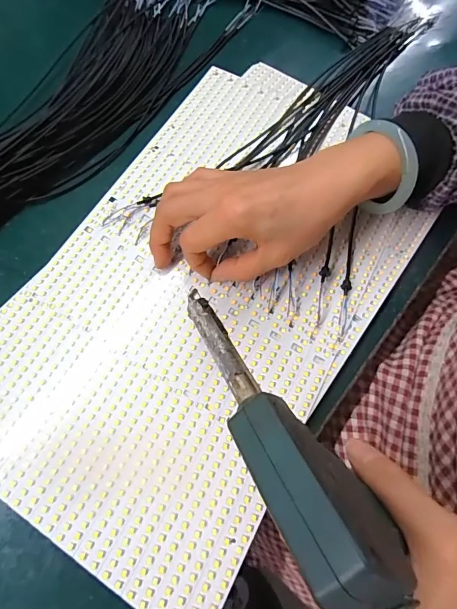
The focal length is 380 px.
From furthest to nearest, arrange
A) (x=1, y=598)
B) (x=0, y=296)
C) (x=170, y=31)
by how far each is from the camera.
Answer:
(x=170, y=31) → (x=0, y=296) → (x=1, y=598)

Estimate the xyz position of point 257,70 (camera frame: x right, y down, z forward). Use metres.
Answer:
(0.030, -0.256, 0.394)

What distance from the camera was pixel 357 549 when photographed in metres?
0.155

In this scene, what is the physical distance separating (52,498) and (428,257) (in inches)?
13.64

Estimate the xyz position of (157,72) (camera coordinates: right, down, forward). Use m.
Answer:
(-0.082, -0.268, 0.404)

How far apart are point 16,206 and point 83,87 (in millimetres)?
146

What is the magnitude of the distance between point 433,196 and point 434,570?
0.781ft

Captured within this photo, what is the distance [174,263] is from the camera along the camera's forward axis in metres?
0.314

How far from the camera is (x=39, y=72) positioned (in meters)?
0.394

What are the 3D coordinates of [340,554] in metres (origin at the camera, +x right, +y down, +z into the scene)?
(0.039, 0.090, 0.157)

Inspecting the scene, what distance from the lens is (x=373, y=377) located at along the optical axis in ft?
1.238

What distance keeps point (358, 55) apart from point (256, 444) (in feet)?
1.422

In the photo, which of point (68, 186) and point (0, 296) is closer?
point (0, 296)

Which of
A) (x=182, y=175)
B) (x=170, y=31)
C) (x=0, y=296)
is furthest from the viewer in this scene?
(x=170, y=31)

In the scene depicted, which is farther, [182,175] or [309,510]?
[182,175]

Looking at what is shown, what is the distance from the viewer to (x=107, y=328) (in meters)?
0.294

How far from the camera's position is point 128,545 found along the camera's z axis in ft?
0.828

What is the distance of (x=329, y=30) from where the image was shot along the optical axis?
44.4 centimetres

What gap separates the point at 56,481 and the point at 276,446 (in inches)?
6.48

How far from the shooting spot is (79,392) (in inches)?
10.96

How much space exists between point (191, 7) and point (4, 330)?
0.443 meters

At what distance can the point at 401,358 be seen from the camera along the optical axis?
1.219 feet

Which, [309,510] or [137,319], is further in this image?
[137,319]
